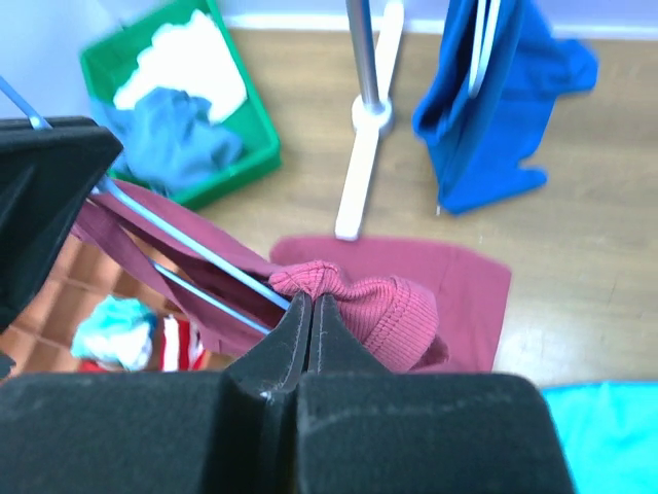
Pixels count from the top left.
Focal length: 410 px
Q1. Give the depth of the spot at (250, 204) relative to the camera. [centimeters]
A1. Depth: 58.9 cm.

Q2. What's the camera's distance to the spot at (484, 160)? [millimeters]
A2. Looks like 503 mm.

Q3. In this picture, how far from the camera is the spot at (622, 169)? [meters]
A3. Estimated at 0.495 m.

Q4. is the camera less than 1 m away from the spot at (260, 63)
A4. Yes

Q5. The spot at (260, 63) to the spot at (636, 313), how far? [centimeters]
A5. roughly 63.4 cm

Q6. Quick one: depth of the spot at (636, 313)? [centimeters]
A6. 44.5 cm.

